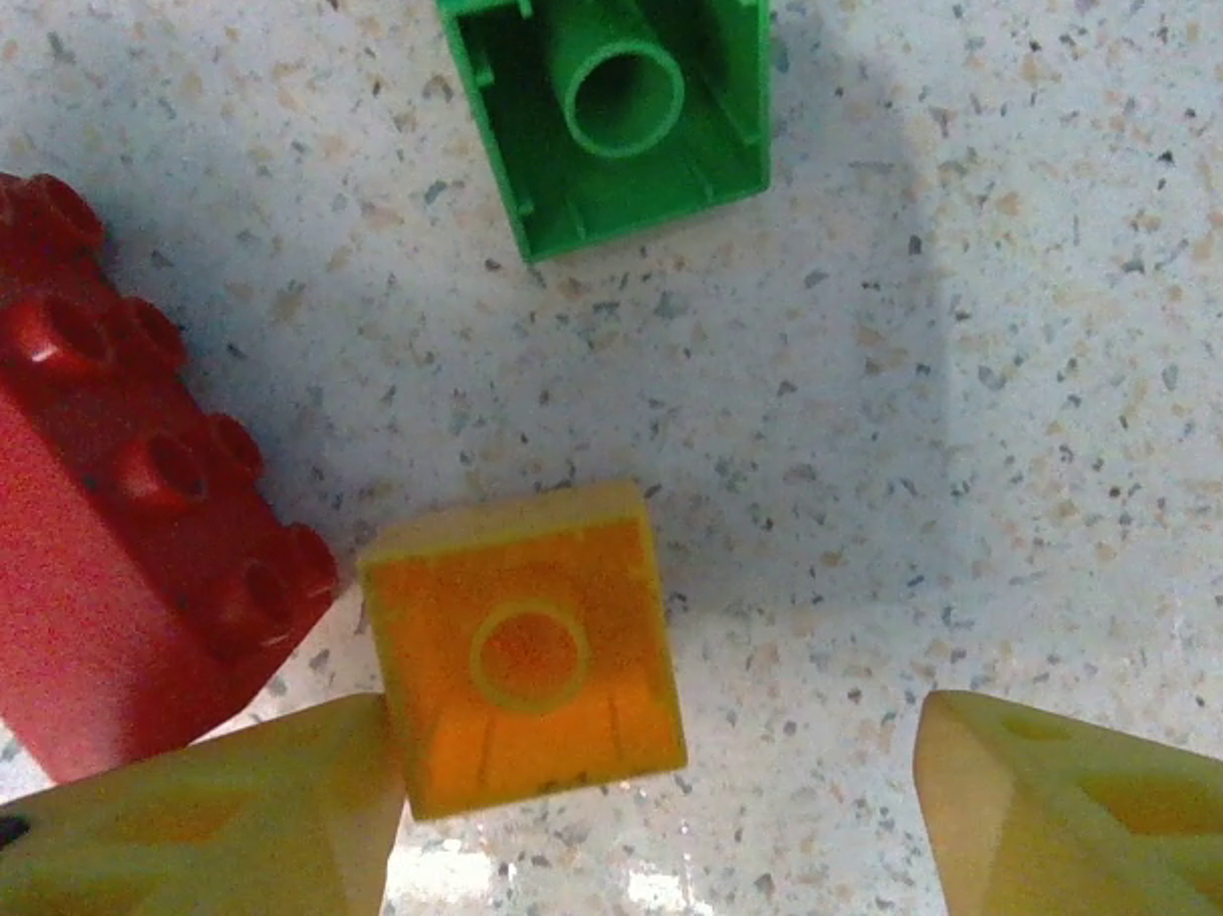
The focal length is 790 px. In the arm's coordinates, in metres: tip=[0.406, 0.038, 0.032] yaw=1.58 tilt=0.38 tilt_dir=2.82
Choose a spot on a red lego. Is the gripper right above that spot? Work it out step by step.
Red lego: at (122, 553)
Spot straight below the gripper: (660, 733)
Gap right in the picture: about -0.053 m
Gap up in the picture: about 0.025 m
Picture right, in the arm's axes = (cos(yaw), sin(yaw)) = (cos(1.58), sin(1.58)) = (-0.009, 1.000)
Picture up, in the arm's axes = (-sin(yaw), cos(yaw)) = (-1.000, -0.009)
Move = gap right * picture right + gap up * picture up = -0.053 * (-0.009, 1.000) + 0.025 * (-1.000, -0.009) = (-0.025, -0.053) m
Target = tip + move = (0.406, 0.038) + (-0.025, -0.053) = (0.381, -0.015) m
Length of the move = sqrt((-0.025)^2 + (-0.053)^2) = 0.059 m
Lined up (within 0.02 m)? 0.059 >= 0.02, so no
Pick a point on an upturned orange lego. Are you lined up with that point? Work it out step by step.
Upturned orange lego: at (525, 654)
Spot straight below the gripper: (660, 733)
Gap right in the picture: about -0.016 m
Gap up in the picture: about 0.011 m
Picture right, in the arm's axes = (cos(yaw), sin(yaw)) = (cos(1.58), sin(1.58)) = (-0.009, 1.000)
Picture up, in the arm's axes = (-sin(yaw), cos(yaw)) = (-1.000, -0.009)
Move = gap right * picture right + gap up * picture up = -0.016 * (-0.009, 1.000) + 0.011 * (-1.000, -0.009) = (-0.011, -0.016) m
Target = tip + move = (0.406, 0.038) + (-0.011, -0.016) = (0.395, 0.022) m
Length of the move = sqrt((-0.011)^2 + (-0.016)^2) = 0.019 m
Lined up (within 0.02 m)? 0.019 < 0.02, so yes
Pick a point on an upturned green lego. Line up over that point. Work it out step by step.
Upturned green lego: at (606, 89)
Spot straight below the gripper: (660, 733)
Gap right in the picture: about -0.005 m
Gap up in the picture: about 0.074 m
Picture right, in the arm's axes = (cos(yaw), sin(yaw)) = (cos(1.58), sin(1.58)) = (-0.009, 1.000)
Picture up, in the arm's axes = (-sin(yaw), cos(yaw)) = (-1.000, -0.009)
Move = gap right * picture right + gap up * picture up = -0.005 * (-0.009, 1.000) + 0.074 * (-1.000, -0.009) = (-0.074, -0.006) m
Target = tip + move = (0.406, 0.038) + (-0.074, -0.006) = (0.332, 0.032) m
Length of the move = sqrt((-0.074)^2 + (-0.006)^2) = 0.074 m
Lined up before moving (within 0.02 m)? 0.074 >= 0.02, so no
